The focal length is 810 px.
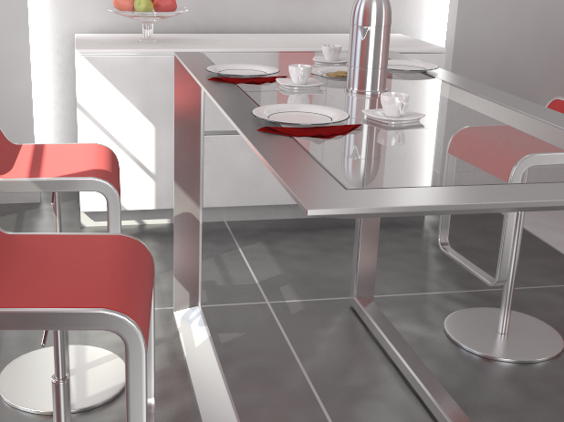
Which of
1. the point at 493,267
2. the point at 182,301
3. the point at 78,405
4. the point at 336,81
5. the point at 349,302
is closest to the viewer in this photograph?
the point at 336,81

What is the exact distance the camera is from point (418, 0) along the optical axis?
4.64 meters

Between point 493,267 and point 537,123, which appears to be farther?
point 493,267

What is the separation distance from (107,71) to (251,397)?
180cm

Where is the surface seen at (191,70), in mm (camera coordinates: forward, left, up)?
(2393, 271, 420)

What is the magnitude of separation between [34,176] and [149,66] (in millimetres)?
1629

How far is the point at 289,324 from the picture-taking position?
305cm

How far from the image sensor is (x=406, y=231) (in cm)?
409

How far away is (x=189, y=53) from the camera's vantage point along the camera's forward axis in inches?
108

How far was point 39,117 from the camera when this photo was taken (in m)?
4.33

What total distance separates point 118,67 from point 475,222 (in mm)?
1976

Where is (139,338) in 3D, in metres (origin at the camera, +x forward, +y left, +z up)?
(1.46, 0.26, -0.23)

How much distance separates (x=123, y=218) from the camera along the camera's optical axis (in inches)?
156

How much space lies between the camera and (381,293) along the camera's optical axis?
3371mm

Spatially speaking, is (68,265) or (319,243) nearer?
(68,265)

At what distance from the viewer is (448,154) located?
1556 millimetres

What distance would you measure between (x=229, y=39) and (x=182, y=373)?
2014 millimetres

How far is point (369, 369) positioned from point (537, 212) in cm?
207

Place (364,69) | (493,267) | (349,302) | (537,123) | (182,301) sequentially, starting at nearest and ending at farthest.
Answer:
1. (537,123)
2. (364,69)
3. (182,301)
4. (349,302)
5. (493,267)

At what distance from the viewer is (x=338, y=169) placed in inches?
56.0

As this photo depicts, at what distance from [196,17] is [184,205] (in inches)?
69.7

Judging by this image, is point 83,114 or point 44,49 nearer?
point 83,114

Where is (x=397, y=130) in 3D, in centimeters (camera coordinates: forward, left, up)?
(173, -24, 17)
